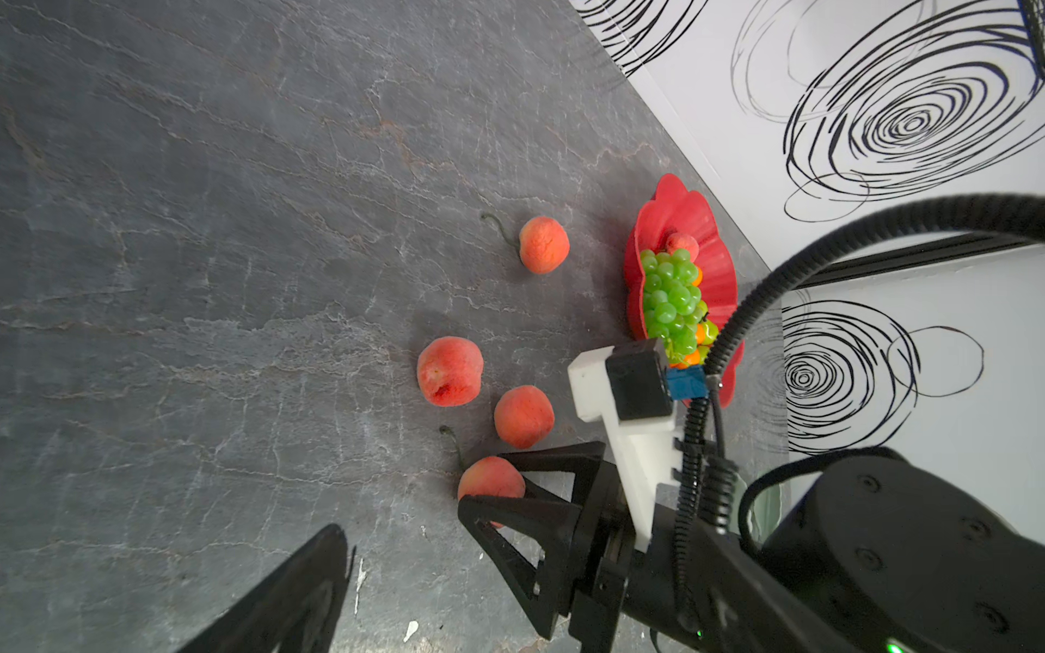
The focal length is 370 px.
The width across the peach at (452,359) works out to 3.9 centimeters.
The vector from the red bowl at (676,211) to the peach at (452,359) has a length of 36.5 centimeters.
